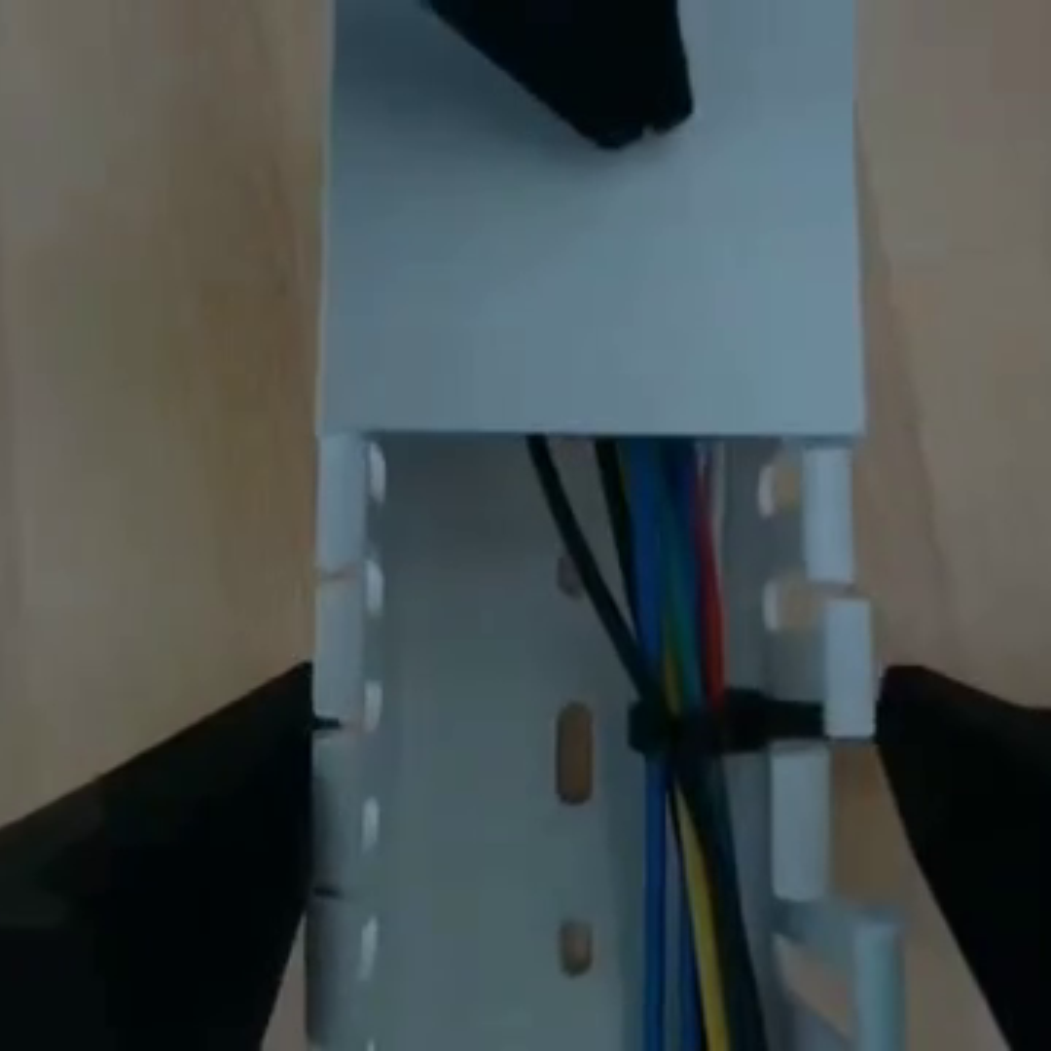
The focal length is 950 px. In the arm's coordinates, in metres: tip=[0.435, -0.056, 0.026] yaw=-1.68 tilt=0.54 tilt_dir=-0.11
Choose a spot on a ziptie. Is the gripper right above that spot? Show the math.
Ziptie: at (716, 719)
Spot straight below the gripper: (617, 700)
Gap right in the picture ~ 0.011 m
Gap up in the picture ~ -0.002 m
Picture right, in the arm's axes = (cos(yaw), sin(yaw)) = (cos(-1.68), sin(-1.68)) = (-0.109, -0.994)
Picture up, in the arm's axes = (-sin(yaw), cos(yaw)) = (0.994, -0.109)
Move = gap right * picture right + gap up * picture up = 0.011 * (-0.109, -0.994) + (-0.002) * (0.994, -0.109) = (-0.003, -0.011) m
Goal = tip + move = (0.435, -0.056) + (-0.003, -0.011) = (0.432, -0.067) m
Distance to move = sqrt((-0.003)**2 + (-0.011)**2) = 0.011 m
Lined up (within 0.02 m)? 0.011 < 0.02, so yes
